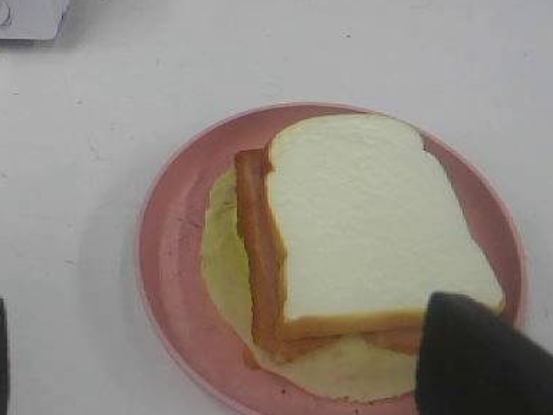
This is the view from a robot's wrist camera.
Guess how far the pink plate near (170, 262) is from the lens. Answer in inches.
The pink plate near (170, 262) sits about 15.7 inches away.

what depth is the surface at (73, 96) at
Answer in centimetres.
It's about 49.0 centimetres away.

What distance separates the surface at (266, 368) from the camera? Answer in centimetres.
Its depth is about 36.0 centimetres.

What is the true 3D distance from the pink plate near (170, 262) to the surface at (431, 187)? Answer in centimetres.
It comes to 14.8 centimetres.

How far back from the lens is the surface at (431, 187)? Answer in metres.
0.395 metres.

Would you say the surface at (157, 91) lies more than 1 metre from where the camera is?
Nope

